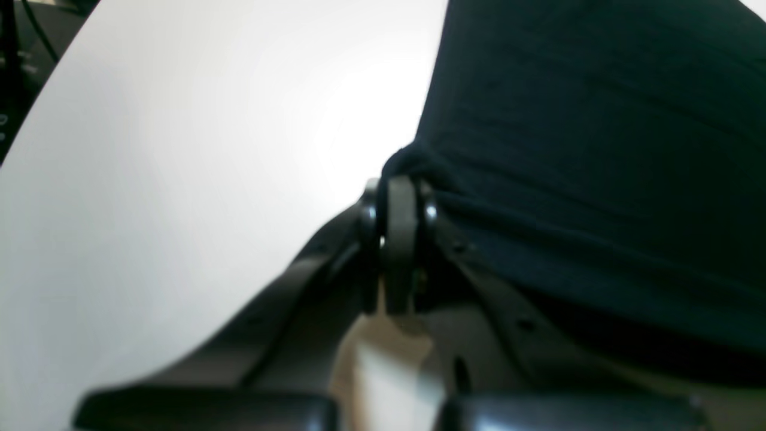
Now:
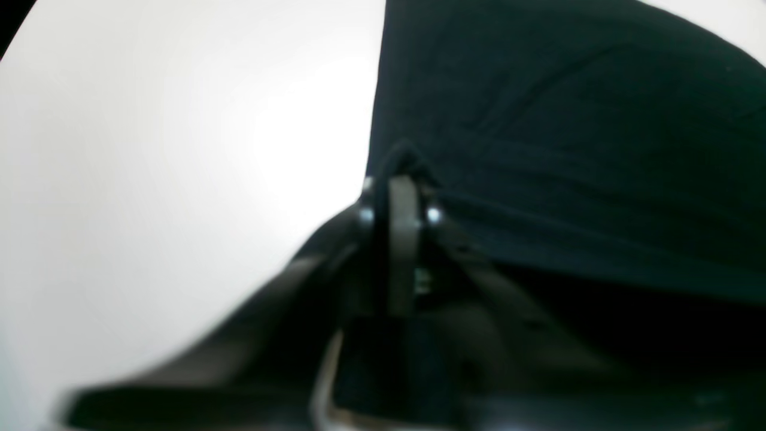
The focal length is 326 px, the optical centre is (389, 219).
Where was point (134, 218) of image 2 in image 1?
[261, 78]
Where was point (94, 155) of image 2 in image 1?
[232, 30]
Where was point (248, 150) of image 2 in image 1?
[349, 36]
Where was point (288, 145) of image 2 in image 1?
[380, 36]
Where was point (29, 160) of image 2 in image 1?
[183, 31]
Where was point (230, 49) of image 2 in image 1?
out of view
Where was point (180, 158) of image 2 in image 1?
[297, 37]
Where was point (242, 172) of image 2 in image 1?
[344, 52]
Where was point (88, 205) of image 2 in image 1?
[227, 65]
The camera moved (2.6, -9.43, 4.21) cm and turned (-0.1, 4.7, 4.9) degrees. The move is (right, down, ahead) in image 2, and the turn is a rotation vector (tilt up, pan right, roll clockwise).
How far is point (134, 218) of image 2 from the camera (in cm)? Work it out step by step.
Same point in image 1: (261, 78)
Lens distortion: small
Corrected for the turn = (261, 78) rotated by (0.1, -4.7, -4.9) degrees = (217, 85)
Parallax in y = 85 − 218 = -133 px
Pixels from centre = 85 − 219 = -134 px
Depth = (focal length × move down − pixels from centre × move ahead) / parallax = (326 × (-9.43) − (-134) × 4.21) / (-133) = (-3074.18 − (-564.14)) / (-133) = -2510.04 / (-133) = 18.9 cm
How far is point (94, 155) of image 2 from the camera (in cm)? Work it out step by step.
Same point in image 1: (232, 30)
Lens distortion: small
Corrected for the turn = (232, 30) rotated by (0.1, -4.7, -4.9) degrees = (181, 36)
Parallax in y = 36 − 155 = -119 px
Pixels from centre = 36 − 219 = -183 px
Depth = (focal length × move down − pixels from centre × move ahead) / parallax = (326 × (-9.43) − (-183) × 4.21) / (-119) = (-3074.18 − (-770.43)) / (-119) = -2303.75 / (-119) = 19.4 cm
